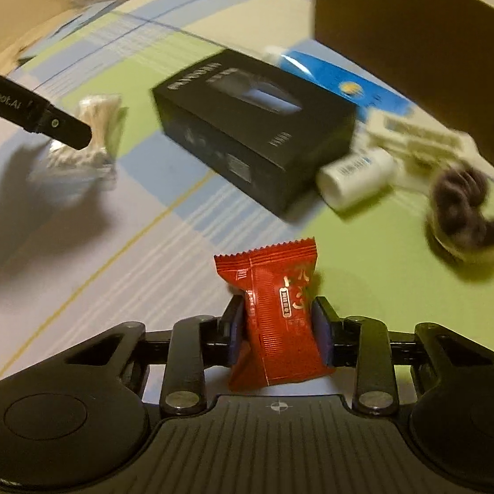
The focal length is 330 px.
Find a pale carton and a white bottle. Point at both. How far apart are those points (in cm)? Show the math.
Pale carton: pixel (417, 140), depth ≈ 20.6 cm
White bottle: pixel (357, 178), depth ≈ 19.2 cm
Gap across the image ≈ 5.6 cm
Depth gap = 20.6 - 19.2 = 1.4 cm
Distance = √(gap across the image² + depth gap²) = √(5.6² + 1.4²) = 5.8 cm
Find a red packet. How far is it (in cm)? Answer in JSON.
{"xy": [280, 317], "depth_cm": 12.6}
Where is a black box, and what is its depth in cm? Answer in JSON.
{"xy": [253, 123], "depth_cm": 18.7}
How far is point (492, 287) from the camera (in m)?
0.179
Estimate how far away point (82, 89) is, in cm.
28.8
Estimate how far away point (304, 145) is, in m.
0.178
